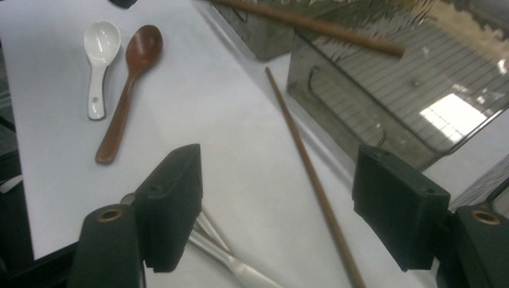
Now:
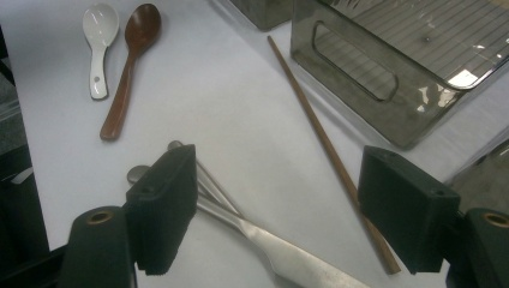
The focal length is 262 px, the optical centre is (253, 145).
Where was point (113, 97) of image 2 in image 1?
[110, 119]
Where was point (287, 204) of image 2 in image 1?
[274, 241]
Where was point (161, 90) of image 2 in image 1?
[158, 115]
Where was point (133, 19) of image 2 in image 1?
[135, 40]
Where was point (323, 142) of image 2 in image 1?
[312, 180]
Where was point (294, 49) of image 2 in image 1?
[291, 83]
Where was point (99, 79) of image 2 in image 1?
[97, 100]
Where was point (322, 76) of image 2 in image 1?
[315, 114]
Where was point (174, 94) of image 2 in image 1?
[171, 120]
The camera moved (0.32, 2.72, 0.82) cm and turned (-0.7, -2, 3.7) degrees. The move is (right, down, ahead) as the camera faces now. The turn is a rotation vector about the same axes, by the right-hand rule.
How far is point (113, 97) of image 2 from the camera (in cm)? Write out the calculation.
Match in image 1: (110, 119)
Lens distortion: small
With the camera's turn undone = (110, 119) rotated by (0.7, 2, -3.7) degrees = (120, 125)
Shift in y = 125 - 97 = 28 px
Pixels from centre = 125 - 145 = -20 px
Depth = (focal length × move down - pixels from centre × move ahead) / shift = (262 × 2.72 - (-20) × 0.82) / 28 = (712.64 - (-16.4)) / 28 = 729.04 / 28 = 26.0 cm
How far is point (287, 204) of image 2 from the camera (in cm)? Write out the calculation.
Match in image 1: (274, 241)
Lens distortion: small
With the camera's turn undone = (274, 241) rotated by (0.7, 2, -3.7) degrees = (289, 236)
Shift in y = 236 - 204 = 32 px
Pixels from centre = 236 - 145 = 91 px
Depth = (focal length × move down - pixels from centre × move ahead) / shift = (262 × 2.72 - 91 × 0.82) / 32 = (712.64 - 74.62) / 32 = 638.02 / 32 = 19.9 cm
